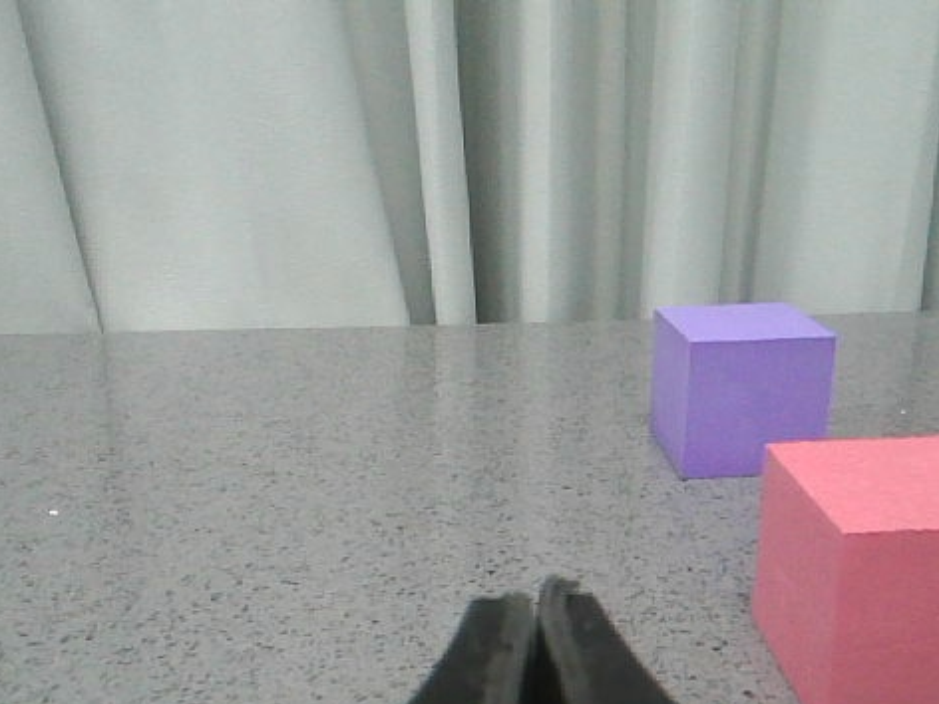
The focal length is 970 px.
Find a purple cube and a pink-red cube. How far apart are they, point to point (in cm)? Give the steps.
Purple cube: pixel (743, 382), depth ~ 39.3 cm
Pink-red cube: pixel (910, 583), depth ~ 23.8 cm
Offset across the image ~ 5.7 cm
Depth offset = 39.3 - 23.8 = 15.5 cm
Total distance = sqrt(offset across the image**2 + depth offset**2) = sqrt(5.7**2 + 15.5**2) = 16.5 cm
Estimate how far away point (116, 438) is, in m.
0.457
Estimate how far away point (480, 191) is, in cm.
66.1
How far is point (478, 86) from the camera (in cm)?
64.1
